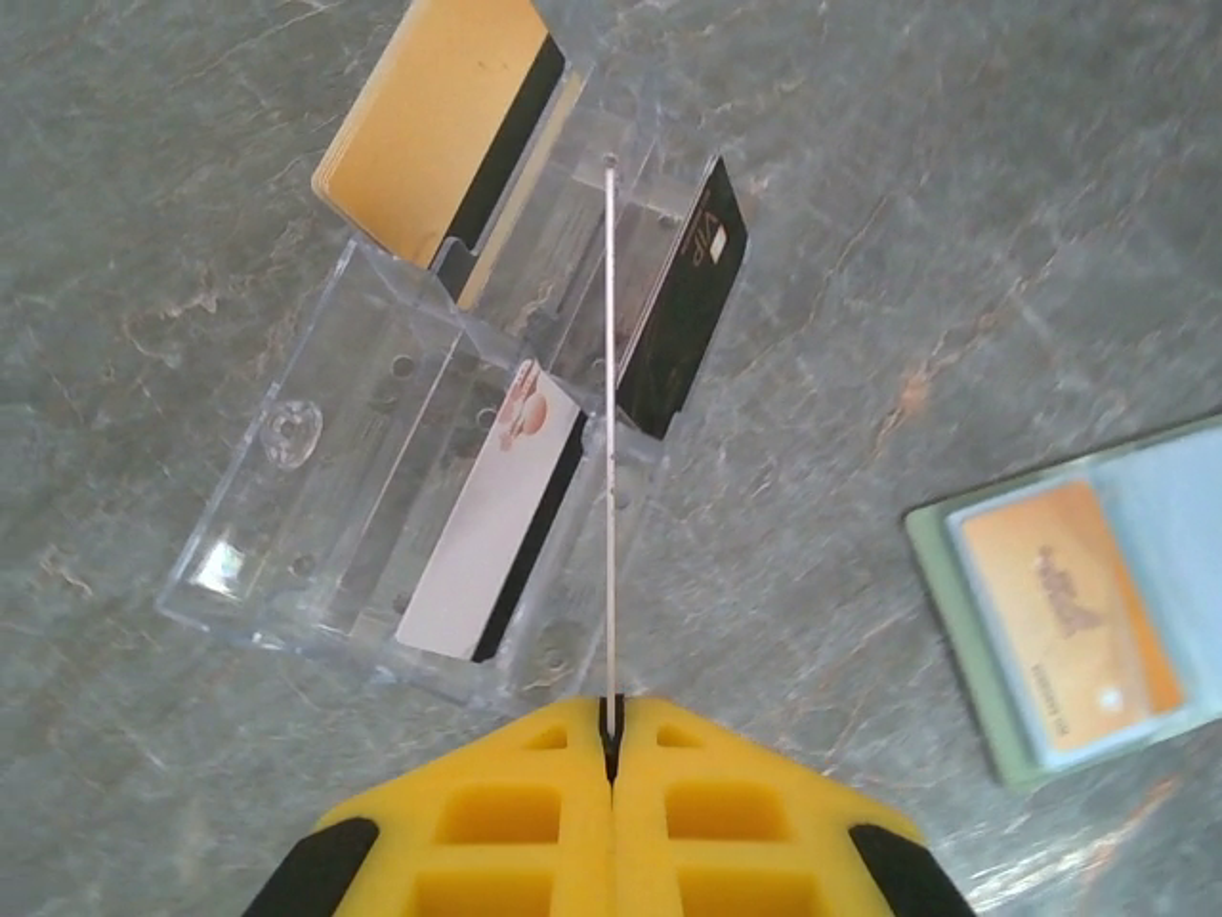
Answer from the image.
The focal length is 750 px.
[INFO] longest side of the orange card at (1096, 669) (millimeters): 88
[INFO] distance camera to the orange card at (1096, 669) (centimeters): 27
